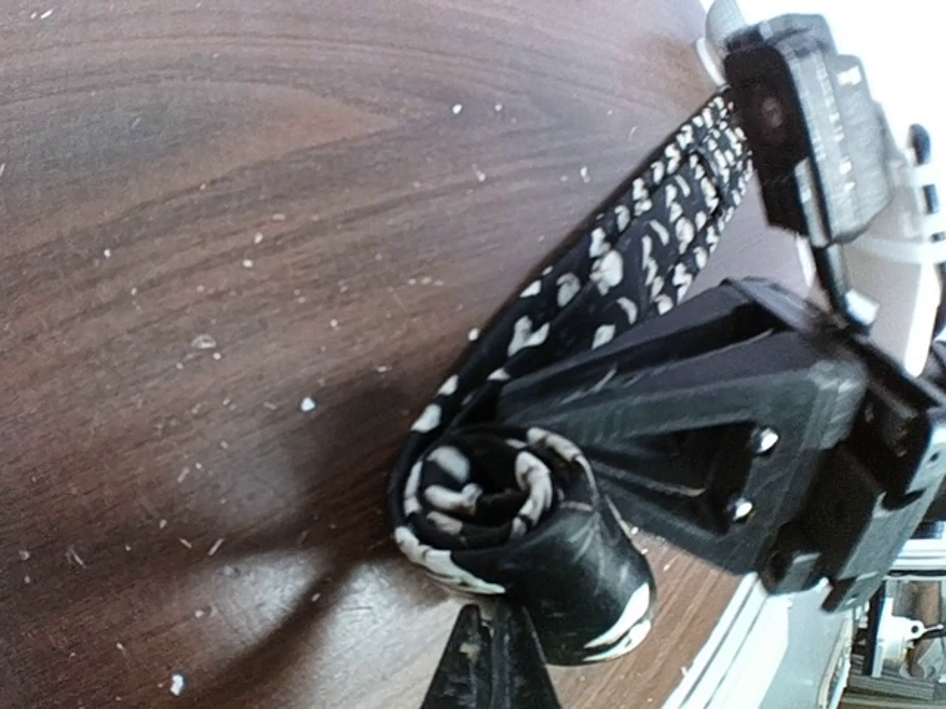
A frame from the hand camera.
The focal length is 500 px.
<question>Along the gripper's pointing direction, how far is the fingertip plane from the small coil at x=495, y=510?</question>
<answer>It's 11 mm.</answer>
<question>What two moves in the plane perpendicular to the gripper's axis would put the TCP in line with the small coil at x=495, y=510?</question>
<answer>Translate 1 mm right and 22 mm up.</answer>
